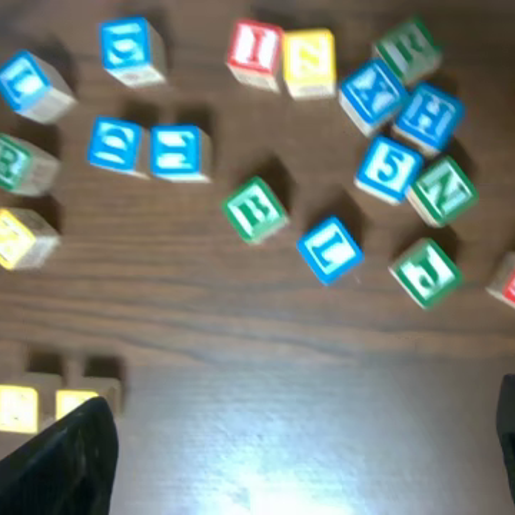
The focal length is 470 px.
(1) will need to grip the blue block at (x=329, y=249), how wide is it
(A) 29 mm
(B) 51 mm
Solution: A
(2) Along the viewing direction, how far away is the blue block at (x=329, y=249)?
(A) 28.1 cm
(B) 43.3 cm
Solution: A
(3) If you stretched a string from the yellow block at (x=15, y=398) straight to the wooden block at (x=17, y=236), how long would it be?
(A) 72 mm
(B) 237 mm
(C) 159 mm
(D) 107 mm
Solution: D
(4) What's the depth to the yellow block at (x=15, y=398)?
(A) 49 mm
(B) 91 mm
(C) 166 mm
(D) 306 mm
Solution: D
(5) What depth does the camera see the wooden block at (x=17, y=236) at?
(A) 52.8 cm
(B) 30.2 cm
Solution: B
